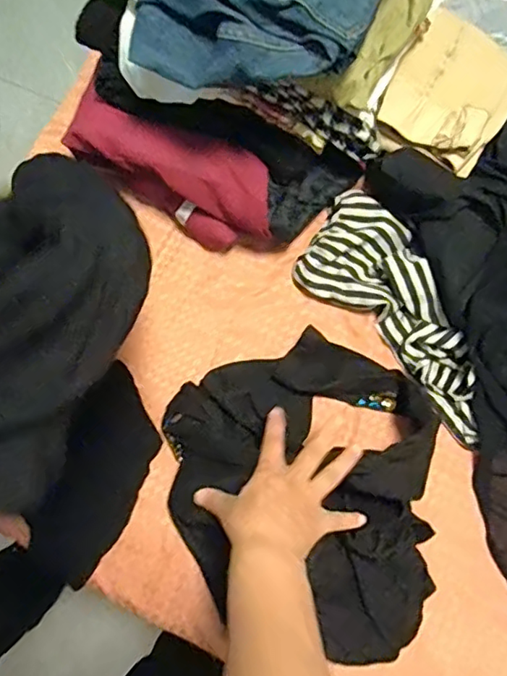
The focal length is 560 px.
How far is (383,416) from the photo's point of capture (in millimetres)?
708

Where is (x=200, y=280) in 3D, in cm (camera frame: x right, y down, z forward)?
(-7.0, -7.7, 73.5)

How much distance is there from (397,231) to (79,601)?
3.018ft

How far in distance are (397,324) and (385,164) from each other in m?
0.20

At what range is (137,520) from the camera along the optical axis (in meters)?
0.67

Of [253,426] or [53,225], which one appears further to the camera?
[53,225]

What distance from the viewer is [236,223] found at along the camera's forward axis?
661 millimetres

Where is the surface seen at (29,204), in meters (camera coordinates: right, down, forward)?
(-0.292, -0.174, 0.707)

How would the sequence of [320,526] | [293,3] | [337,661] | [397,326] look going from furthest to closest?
[397,326] → [337,661] → [320,526] → [293,3]

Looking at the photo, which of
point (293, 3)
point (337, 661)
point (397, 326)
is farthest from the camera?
point (397, 326)

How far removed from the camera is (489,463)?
2.267 feet

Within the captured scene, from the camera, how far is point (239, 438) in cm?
66.0

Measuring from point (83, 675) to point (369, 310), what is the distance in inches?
33.03

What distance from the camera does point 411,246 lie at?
0.72m

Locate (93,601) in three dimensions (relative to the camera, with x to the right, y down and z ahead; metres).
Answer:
(-0.309, 0.503, 1.123)

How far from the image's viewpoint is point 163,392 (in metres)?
0.70

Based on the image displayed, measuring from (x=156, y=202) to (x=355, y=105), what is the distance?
312 millimetres

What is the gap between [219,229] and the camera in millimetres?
683

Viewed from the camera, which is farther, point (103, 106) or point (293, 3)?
point (103, 106)

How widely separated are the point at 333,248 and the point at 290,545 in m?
0.35

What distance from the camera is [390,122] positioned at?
0.67 meters

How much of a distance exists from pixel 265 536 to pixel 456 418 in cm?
30.2

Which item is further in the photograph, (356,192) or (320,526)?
(356,192)
